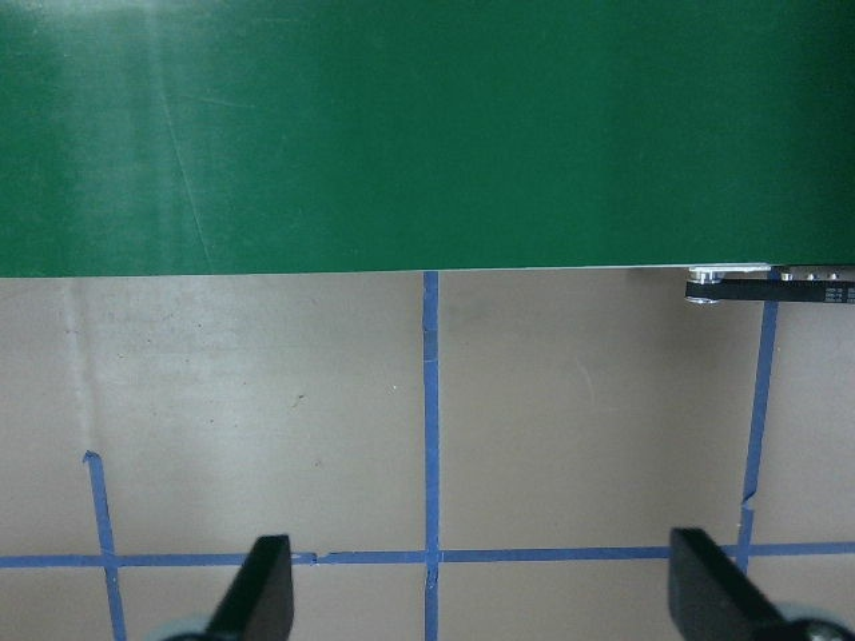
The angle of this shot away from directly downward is 13 deg.
